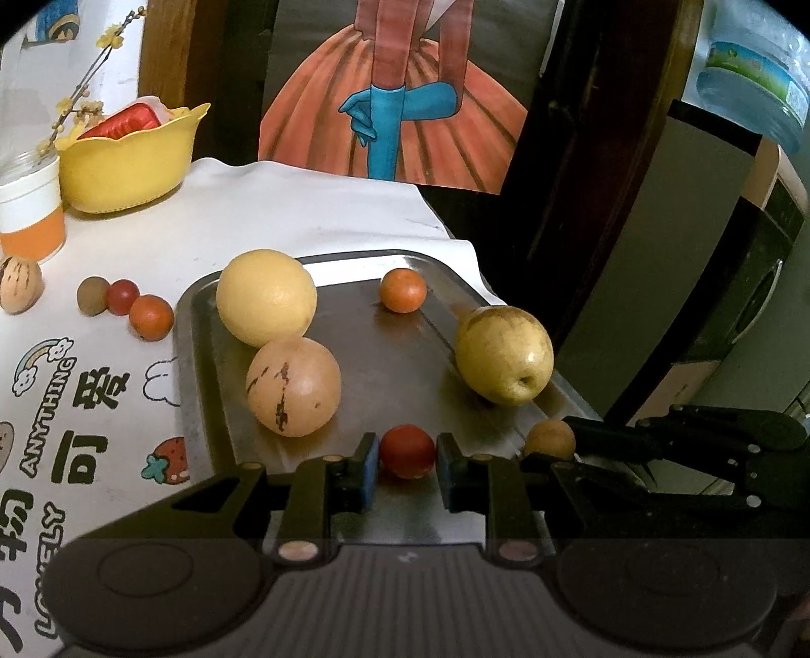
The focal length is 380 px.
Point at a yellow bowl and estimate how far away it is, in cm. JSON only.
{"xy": [130, 165], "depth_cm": 26.3}
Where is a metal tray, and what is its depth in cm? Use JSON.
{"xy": [400, 375], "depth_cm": 21.6}
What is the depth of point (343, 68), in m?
0.577
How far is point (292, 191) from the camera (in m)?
0.414
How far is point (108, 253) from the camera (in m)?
0.252
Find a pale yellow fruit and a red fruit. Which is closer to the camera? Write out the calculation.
Pale yellow fruit: pixel (266, 291), depth ≈ 18.2 cm
Red fruit: pixel (406, 446), depth ≈ 15.2 cm
Compare the depths: 15.2 < 18.2
Closer: red fruit
